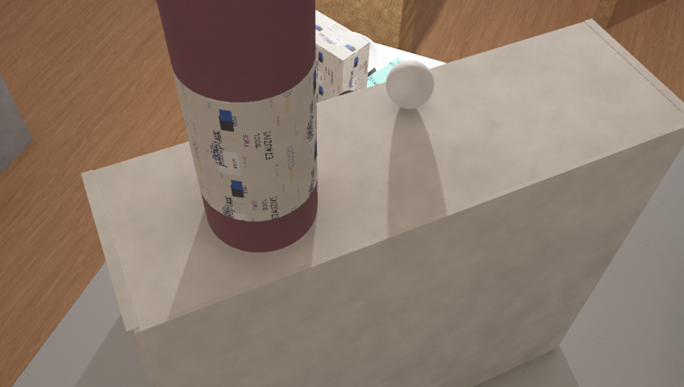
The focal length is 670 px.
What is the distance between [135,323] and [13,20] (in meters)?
2.56

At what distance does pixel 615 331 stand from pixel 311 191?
0.68m

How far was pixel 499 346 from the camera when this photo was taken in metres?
0.84

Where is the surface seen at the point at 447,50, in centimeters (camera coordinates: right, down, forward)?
(40.3, -54.8, 256.4)

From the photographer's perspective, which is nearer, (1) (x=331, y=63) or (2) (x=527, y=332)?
(2) (x=527, y=332)

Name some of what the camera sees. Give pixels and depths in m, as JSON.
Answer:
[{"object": "ball", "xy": [410, 84], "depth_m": 0.568}]

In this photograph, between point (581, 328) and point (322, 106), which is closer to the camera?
point (322, 106)

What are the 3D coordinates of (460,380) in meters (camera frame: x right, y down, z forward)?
(0.156, 0.245, 0.875)

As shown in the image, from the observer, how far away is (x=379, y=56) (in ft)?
4.42

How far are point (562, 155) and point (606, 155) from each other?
0.123ft

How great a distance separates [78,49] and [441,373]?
2.17 meters

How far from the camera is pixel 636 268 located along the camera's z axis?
104.6cm

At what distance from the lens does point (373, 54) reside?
131.5 cm

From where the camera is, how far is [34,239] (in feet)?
6.52

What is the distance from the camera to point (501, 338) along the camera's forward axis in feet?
2.67

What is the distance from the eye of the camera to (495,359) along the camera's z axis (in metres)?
0.87

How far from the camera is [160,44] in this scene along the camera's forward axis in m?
2.55

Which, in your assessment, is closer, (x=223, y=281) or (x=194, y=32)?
(x=194, y=32)
